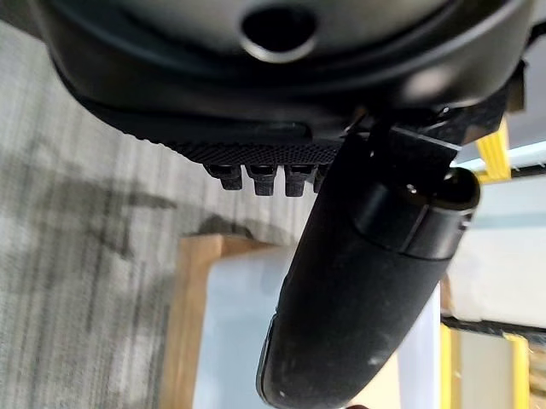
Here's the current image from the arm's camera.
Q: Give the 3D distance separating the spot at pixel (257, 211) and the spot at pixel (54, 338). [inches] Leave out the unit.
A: 19.9
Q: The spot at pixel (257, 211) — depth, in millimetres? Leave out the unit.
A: 770
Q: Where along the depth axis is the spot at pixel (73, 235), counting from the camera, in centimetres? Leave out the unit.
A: 46.4
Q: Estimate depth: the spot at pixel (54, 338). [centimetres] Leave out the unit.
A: 43.5
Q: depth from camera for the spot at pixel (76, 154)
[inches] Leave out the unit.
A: 18.7
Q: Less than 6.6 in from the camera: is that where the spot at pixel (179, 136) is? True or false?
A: True
